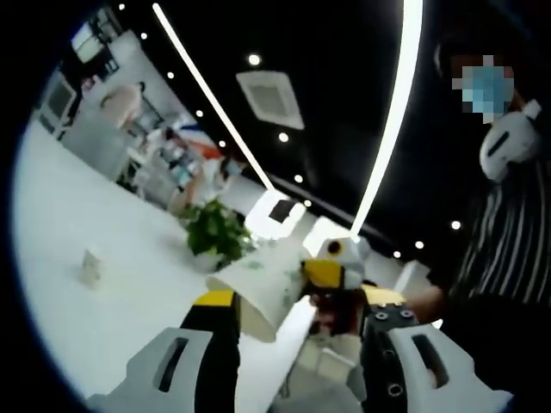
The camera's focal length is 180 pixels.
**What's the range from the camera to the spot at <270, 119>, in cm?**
245

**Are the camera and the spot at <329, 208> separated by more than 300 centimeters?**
yep

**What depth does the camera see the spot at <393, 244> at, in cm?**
462

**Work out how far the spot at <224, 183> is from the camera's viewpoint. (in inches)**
63

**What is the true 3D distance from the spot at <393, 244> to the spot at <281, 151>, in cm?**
391

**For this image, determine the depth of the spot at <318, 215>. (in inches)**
226

